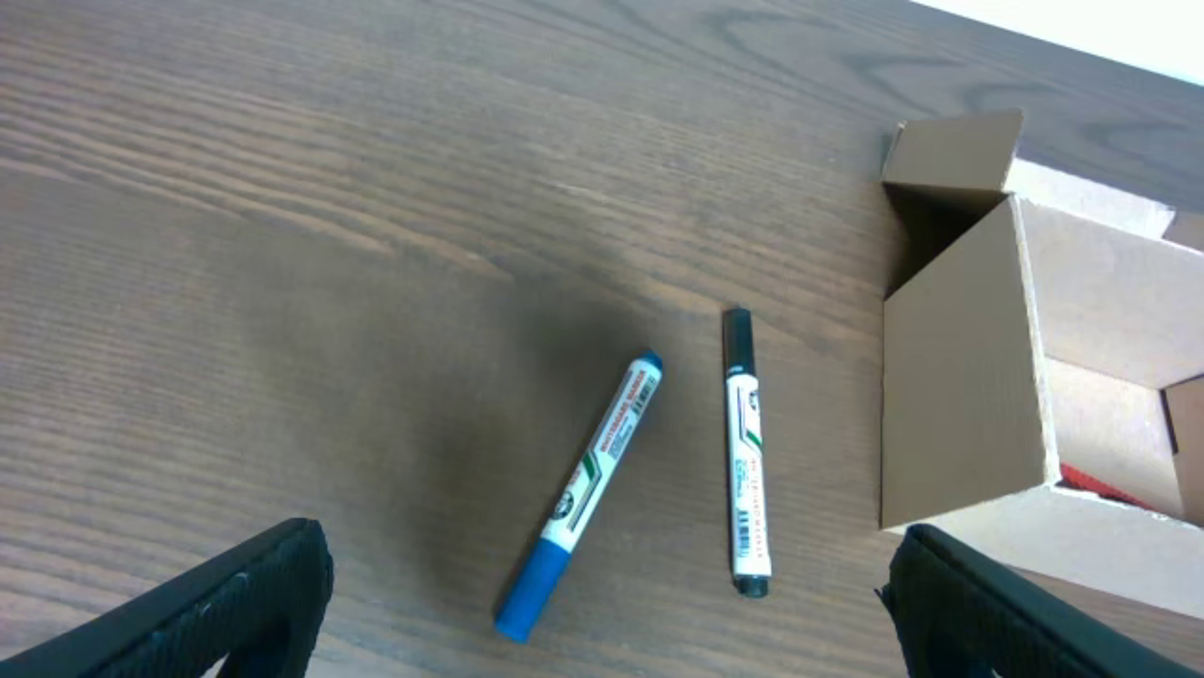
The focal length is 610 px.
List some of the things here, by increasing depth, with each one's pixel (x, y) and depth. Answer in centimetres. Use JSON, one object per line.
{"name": "cardboard box", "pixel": [1028, 368], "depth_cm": 23.2}
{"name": "blue marker", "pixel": [548, 560], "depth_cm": 24.9}
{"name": "black marker", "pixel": [751, 564], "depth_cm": 26.2}
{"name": "red object", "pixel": [1073, 477], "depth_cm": 32.4}

